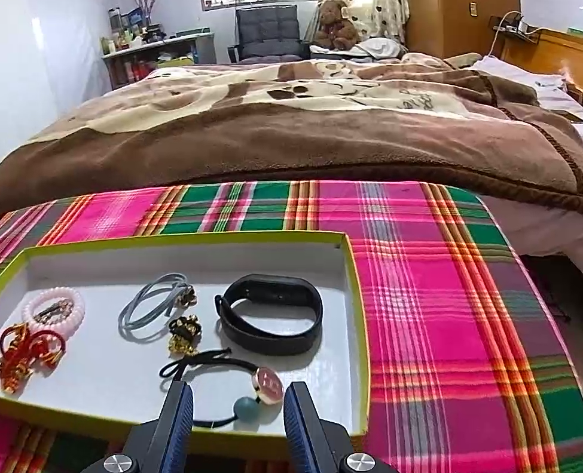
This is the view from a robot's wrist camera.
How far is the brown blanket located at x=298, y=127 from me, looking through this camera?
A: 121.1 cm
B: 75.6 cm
B
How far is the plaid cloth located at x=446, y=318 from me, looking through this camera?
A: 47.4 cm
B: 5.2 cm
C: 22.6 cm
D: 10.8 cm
C
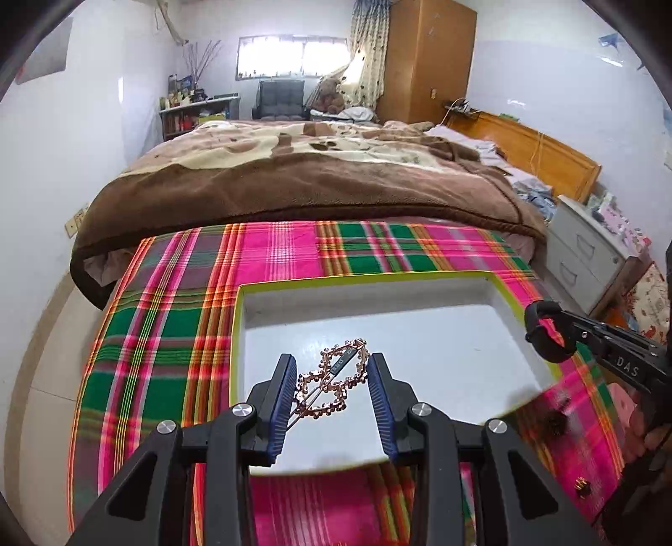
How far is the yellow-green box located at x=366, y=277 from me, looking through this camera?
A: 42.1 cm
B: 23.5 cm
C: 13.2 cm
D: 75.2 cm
B
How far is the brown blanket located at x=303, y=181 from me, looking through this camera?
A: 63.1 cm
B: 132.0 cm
A
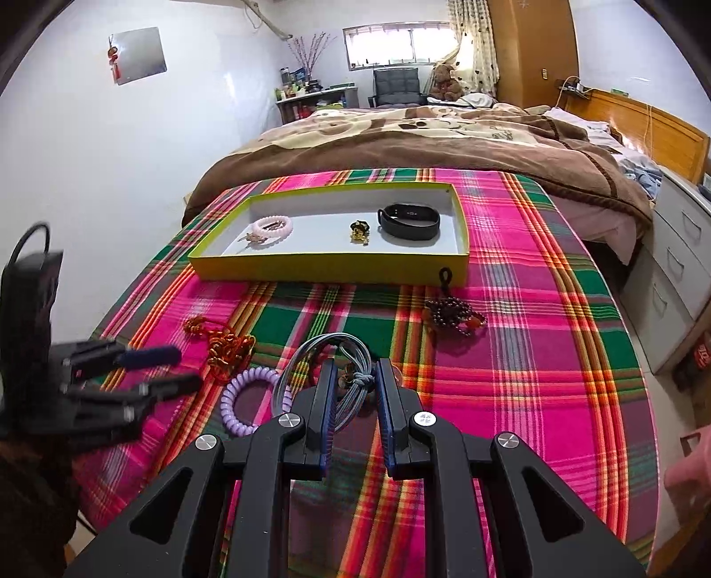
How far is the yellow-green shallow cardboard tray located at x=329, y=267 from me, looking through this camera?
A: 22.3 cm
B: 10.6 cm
A
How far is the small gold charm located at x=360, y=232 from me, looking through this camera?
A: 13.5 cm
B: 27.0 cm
B
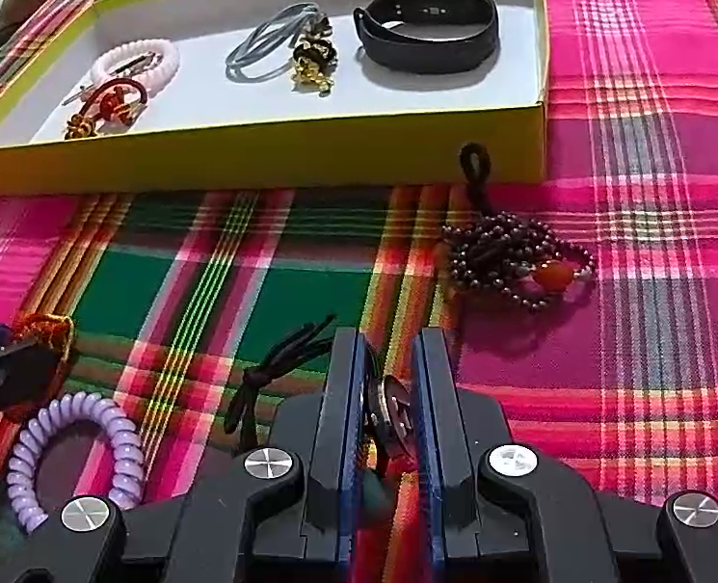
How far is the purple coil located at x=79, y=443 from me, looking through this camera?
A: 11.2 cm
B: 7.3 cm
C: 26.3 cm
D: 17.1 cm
D
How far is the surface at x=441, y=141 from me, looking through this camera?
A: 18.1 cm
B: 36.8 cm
A
